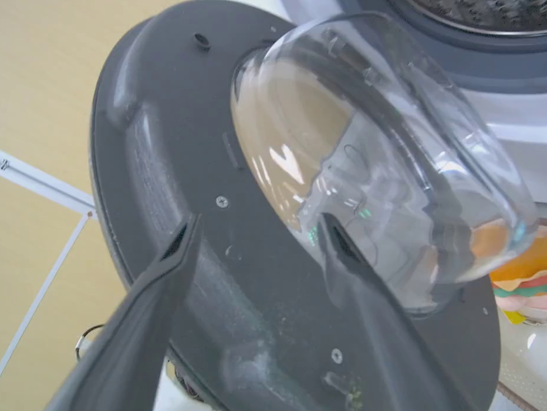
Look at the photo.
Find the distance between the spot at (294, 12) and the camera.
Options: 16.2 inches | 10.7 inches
16.2 inches

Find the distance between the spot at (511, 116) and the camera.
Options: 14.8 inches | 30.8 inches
14.8 inches

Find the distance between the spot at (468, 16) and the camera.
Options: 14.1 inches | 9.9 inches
14.1 inches

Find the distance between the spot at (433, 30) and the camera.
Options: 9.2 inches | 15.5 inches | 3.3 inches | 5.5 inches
15.5 inches

